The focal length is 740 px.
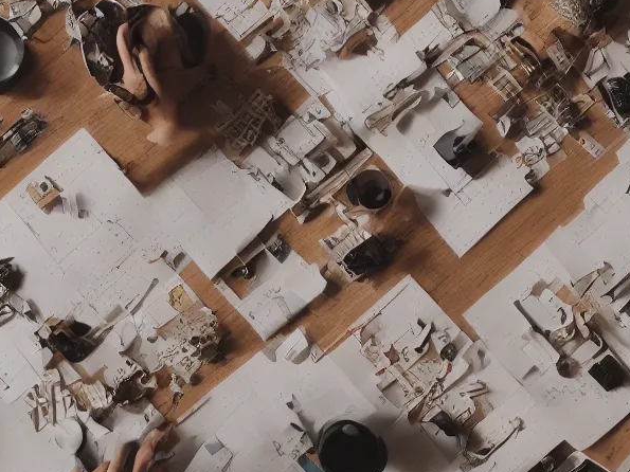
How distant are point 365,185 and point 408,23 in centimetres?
22

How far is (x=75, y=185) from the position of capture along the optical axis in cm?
101

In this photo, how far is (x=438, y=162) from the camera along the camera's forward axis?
3.11 feet

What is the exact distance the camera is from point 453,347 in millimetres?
955

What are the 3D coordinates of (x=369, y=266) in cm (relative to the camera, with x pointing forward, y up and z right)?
(95, -4, 7)

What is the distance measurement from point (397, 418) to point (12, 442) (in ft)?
1.71

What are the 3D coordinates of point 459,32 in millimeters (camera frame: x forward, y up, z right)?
(942, 266, 188)

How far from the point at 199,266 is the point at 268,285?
0.10 m

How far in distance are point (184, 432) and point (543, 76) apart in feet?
2.18

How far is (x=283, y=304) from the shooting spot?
3.21 feet

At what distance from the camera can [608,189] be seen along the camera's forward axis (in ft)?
3.04

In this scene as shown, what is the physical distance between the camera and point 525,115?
3.08ft

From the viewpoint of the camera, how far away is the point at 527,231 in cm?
94

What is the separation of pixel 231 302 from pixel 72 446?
0.29 m

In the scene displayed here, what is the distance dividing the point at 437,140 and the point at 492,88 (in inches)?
3.9

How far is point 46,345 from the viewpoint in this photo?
1016 mm

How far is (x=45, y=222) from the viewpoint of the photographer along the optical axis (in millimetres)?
1011

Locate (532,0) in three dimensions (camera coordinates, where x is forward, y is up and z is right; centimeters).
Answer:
(94, 31, 28)
